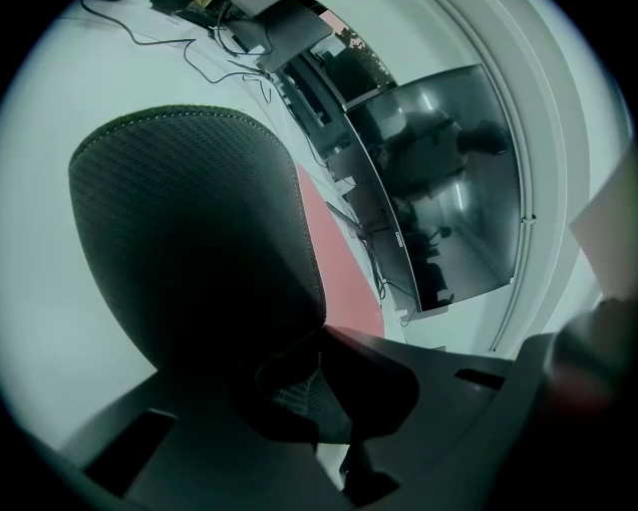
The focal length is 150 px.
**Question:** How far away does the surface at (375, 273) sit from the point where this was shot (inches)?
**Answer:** 17.0 inches

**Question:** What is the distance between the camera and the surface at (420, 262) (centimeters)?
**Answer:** 36.8 centimeters

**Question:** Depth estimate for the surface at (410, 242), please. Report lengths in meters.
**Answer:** 0.348 meters

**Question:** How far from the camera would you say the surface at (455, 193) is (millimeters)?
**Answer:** 253 millimeters

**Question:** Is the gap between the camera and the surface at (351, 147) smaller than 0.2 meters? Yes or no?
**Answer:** No

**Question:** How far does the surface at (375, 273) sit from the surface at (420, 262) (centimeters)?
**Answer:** 13.0 centimeters

